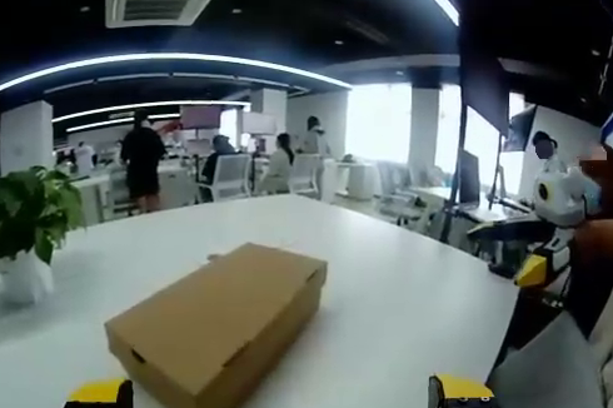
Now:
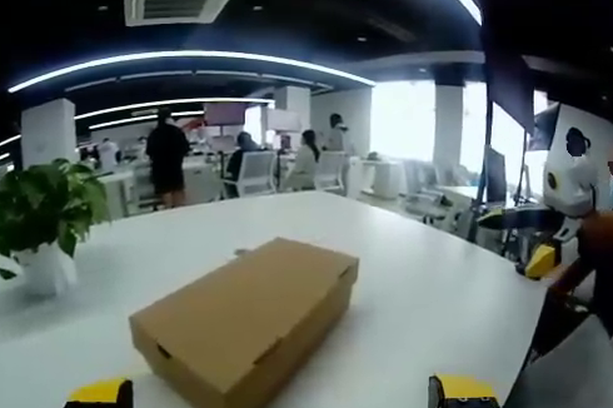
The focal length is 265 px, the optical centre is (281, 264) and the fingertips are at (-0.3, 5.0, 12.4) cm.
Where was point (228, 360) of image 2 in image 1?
[199, 363]
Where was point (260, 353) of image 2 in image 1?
[229, 356]
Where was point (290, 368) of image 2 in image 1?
[260, 370]
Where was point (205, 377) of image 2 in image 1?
[178, 380]
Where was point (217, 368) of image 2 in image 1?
[188, 371]
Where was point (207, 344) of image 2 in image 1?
[178, 349]
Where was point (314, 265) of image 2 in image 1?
[282, 270]
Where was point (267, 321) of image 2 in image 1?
[236, 324]
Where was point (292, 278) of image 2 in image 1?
[260, 283]
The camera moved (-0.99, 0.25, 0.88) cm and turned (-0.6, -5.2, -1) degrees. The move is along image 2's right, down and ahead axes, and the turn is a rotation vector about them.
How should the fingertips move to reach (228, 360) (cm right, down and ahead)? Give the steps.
Match in image 1: (199, 363)
Lens distortion: small
With the camera's turn undone = (199, 363) rotated by (0.6, 5.2, 1) degrees = (223, 356)
Parallax in x = 223 - 228 = -5 px, too small to triangulate
Depth ≈ 21.5 cm
Right of the camera ≈ -4.6 cm
Down from the camera ≈ 8.3 cm
Offset = (right, down, depth) - fingertips = (-4.6, 8.3, 21.5) - (-0.3, 5.0, 12.4) = (-4.3, 3.3, 9.1) cm
Would closing now pinch that exact spot? no
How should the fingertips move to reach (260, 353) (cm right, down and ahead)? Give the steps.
Match in image 1: (229, 356)
Lens distortion: small
With the camera's turn undone = (229, 356) rotated by (0.6, 5.2, 1) degrees = (252, 351)
Parallax in x = 252 - 260 = -8 px, too small to triangulate
Depth ≈ 22.4 cm
Right of the camera ≈ -1.8 cm
Down from the camera ≈ 7.8 cm
Offset = (right, down, depth) - fingertips = (-1.8, 7.8, 22.4) - (-0.3, 5.0, 12.4) = (-1.5, 2.8, 10.0) cm
Would closing now pinch that exact spot? no
